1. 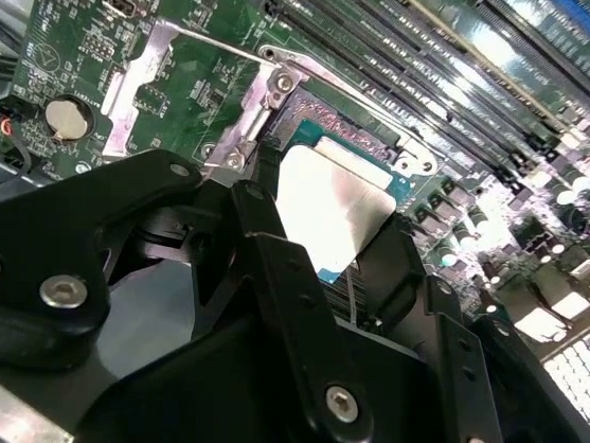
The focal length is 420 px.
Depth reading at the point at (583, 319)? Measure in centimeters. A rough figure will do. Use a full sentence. Measured from the camera, the point at (583, 319) is 22cm away.
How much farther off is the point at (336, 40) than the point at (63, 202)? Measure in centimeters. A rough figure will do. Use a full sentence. The camera's distance to the point at (336, 40) is greater than its distance to the point at (63, 202) by 10cm.
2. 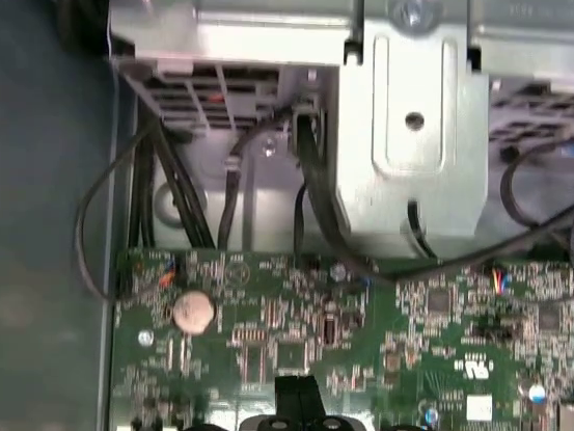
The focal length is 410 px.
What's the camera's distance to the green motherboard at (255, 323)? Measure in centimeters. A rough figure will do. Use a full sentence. The range from the camera to the green motherboard at (255, 323) is 20cm.
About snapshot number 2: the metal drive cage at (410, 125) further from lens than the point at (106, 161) No.
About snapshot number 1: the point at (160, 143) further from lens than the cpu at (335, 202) Yes.
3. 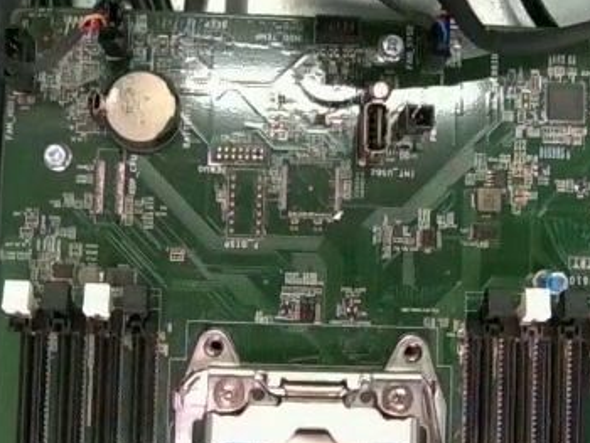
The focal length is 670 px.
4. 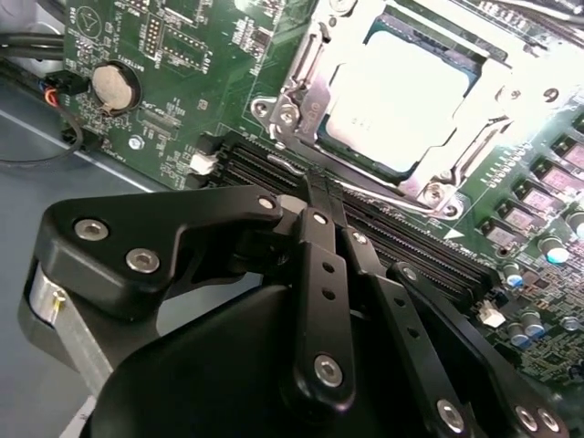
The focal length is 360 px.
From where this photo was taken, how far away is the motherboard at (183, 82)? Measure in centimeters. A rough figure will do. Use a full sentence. From the viewpoint of this photo, the motherboard at (183, 82) is 16cm away.
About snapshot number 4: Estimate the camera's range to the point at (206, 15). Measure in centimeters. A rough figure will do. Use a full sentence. The camera sees the point at (206, 15) at a depth of 14cm.
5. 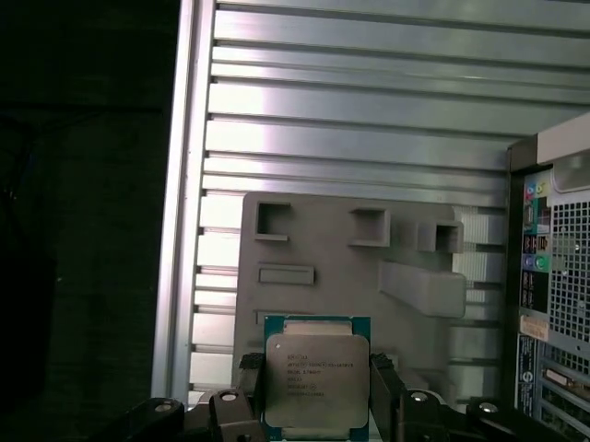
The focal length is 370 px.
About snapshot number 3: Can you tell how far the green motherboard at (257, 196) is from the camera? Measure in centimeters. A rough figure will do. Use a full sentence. In camera coordinates, the green motherboard at (257, 196) has a depth of 19cm.
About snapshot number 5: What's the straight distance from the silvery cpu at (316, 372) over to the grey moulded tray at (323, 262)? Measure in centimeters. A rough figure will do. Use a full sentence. A straight line from the silvery cpu at (316, 372) to the grey moulded tray at (323, 262) would be 23cm long.
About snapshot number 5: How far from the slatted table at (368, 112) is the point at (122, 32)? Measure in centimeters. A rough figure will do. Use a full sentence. Between the point at (122, 32) and the slatted table at (368, 112), the distance is 118cm.
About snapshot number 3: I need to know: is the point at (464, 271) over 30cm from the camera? No.
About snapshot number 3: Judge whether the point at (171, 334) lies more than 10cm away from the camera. Yes.
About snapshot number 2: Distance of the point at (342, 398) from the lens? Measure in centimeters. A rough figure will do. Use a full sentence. The point at (342, 398) lies at roughly 20cm from the camera.
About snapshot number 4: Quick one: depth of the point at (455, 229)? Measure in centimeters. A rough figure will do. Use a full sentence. The z-distance from the camera to the point at (455, 229) is 16cm.
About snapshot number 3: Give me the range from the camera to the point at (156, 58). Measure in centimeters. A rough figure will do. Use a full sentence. The distance from the camera to the point at (156, 58) is 20cm.
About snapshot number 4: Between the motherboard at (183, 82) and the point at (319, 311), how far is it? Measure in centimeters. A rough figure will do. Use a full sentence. The Euclidean distance from the point at (319, 311) to the motherboard at (183, 82) measures 13cm.
